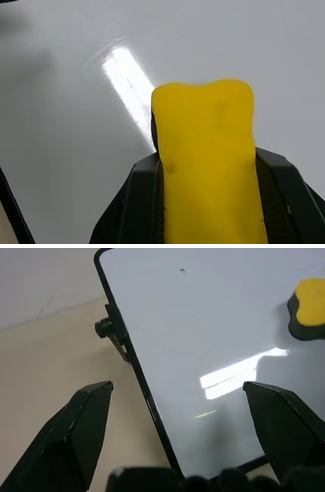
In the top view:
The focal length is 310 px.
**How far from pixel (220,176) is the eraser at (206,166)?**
0.2 inches

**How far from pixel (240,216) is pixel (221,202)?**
0.2 inches

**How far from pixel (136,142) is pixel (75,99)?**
1.4 inches

